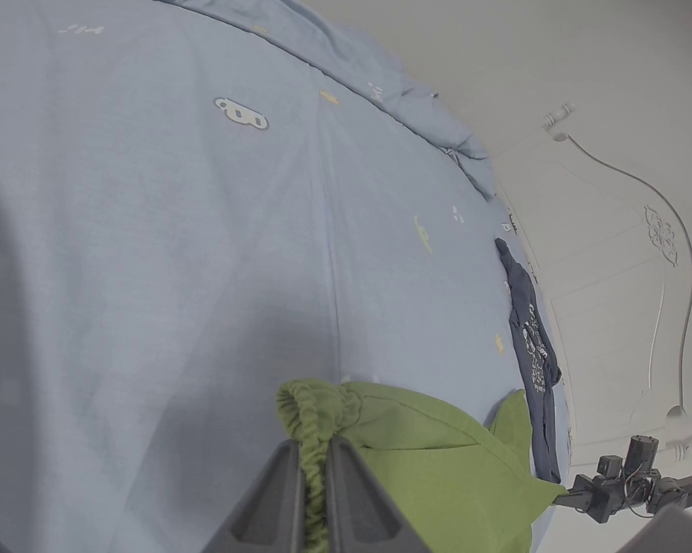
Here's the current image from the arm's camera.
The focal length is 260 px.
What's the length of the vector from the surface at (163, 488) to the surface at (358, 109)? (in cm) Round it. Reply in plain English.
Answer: The segment joining the surface at (163, 488) and the surface at (358, 109) has a length of 49 cm.
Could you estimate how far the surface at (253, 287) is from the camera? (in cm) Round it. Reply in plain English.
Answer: The depth of the surface at (253, 287) is 14 cm.
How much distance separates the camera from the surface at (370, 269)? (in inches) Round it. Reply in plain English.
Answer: In this image, the depth of the surface at (370, 269) is roughly 9 in.
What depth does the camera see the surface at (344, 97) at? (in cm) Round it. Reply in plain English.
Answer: The range from the camera to the surface at (344, 97) is 38 cm.
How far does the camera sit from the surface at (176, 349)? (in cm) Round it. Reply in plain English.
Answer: The camera is separated from the surface at (176, 349) by 10 cm.
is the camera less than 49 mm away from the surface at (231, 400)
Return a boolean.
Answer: false
